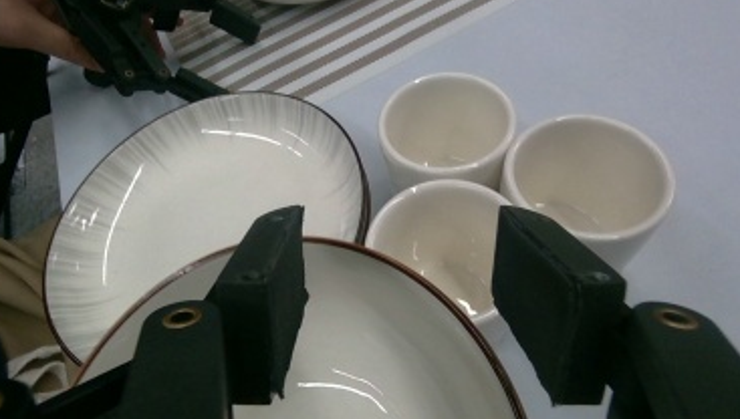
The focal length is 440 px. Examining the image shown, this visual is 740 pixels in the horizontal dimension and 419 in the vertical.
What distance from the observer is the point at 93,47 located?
28.9cm

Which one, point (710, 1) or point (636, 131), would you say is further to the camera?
point (710, 1)

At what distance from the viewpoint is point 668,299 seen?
0.210m

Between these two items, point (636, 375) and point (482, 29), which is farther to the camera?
point (482, 29)

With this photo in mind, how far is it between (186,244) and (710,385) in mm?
258

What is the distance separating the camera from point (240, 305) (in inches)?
2.76

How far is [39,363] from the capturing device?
0.892ft

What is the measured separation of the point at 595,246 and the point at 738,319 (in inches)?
3.88

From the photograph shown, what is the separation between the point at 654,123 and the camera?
26.5cm

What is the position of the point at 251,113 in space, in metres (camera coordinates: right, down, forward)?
(-0.077, -0.062, 0.283)

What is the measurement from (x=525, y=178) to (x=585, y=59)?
0.148 metres

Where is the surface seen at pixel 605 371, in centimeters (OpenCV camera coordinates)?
(4.0, 2.7, 7.3)

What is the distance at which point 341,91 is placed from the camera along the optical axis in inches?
12.77

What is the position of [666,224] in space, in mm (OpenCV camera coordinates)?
(155, 8, 230)

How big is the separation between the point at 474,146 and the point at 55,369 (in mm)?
285

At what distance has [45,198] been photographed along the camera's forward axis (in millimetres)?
1260

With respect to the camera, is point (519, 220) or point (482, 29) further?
point (482, 29)

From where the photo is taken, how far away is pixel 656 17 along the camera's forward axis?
1.029ft

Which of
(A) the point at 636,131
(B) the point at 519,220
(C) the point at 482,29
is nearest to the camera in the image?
(B) the point at 519,220

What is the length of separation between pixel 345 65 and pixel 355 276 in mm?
254

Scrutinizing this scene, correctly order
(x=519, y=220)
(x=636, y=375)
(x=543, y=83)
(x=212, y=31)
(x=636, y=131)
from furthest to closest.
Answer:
(x=212, y=31) → (x=543, y=83) → (x=636, y=131) → (x=519, y=220) → (x=636, y=375)

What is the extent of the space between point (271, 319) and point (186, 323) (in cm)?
1.3

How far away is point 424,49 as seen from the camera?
0.335 m
